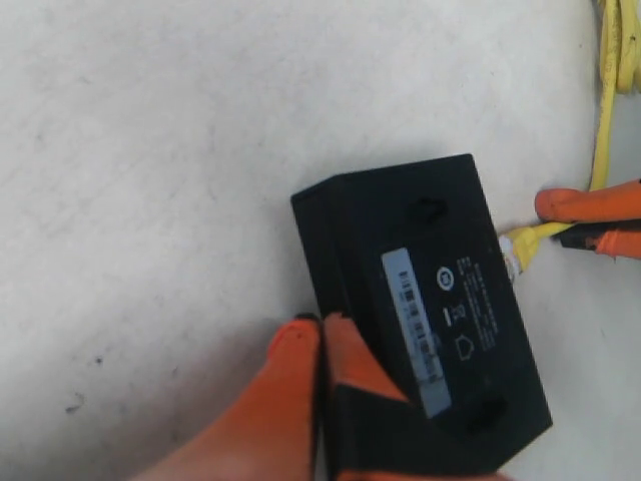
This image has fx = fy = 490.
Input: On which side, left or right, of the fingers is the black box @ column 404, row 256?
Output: right
